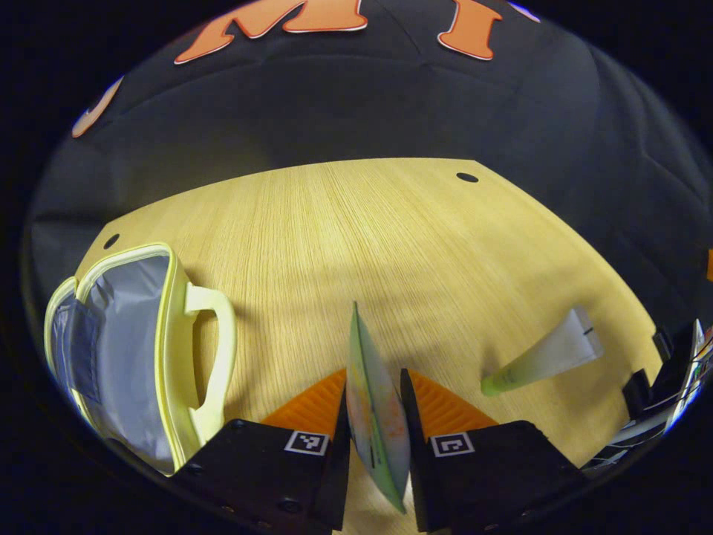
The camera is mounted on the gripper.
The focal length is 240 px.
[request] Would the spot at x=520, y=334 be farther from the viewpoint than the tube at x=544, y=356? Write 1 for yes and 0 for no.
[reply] 1
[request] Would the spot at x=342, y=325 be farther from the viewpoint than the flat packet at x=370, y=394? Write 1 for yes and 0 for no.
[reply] 1
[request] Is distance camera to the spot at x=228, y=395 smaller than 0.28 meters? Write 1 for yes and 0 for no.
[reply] 1
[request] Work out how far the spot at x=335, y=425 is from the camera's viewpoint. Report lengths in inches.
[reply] About 3.1 inches.
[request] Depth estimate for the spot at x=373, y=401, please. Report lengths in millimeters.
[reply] About 95 millimeters.
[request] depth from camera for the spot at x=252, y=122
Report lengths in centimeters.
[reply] About 37.9 centimeters.
